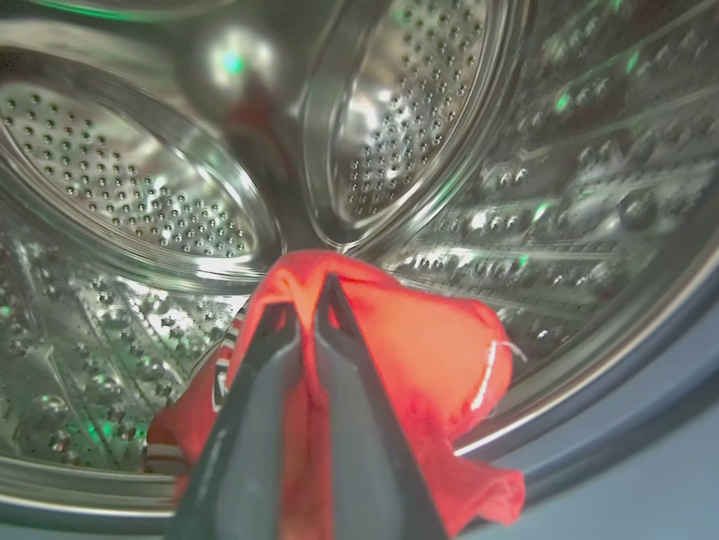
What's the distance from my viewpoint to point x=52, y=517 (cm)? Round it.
15 cm
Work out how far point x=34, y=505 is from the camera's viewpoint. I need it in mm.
146 mm
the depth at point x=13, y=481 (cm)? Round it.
14 cm
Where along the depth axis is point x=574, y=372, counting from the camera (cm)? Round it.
20 cm
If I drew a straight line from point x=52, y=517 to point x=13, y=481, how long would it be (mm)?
24 mm
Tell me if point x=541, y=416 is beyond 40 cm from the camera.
no
